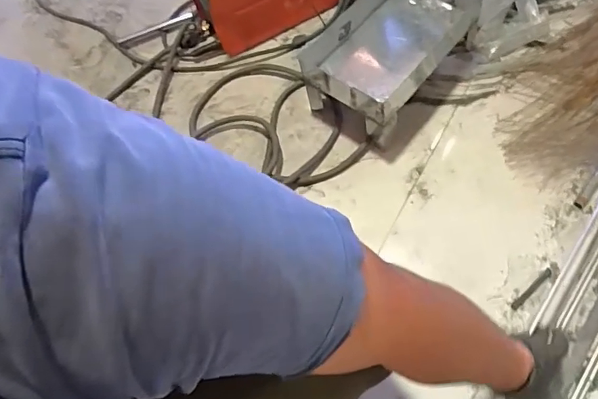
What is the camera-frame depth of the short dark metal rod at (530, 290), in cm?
86.6
